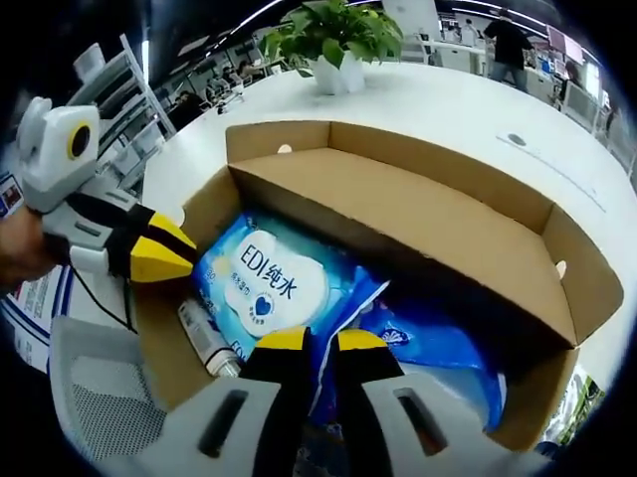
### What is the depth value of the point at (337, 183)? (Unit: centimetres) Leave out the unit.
14.9

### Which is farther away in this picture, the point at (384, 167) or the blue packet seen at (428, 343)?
point at (384, 167)

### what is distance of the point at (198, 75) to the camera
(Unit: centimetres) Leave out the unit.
387.8

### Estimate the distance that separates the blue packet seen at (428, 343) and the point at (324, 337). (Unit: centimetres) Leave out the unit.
5.7

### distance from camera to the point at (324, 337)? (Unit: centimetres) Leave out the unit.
10.7

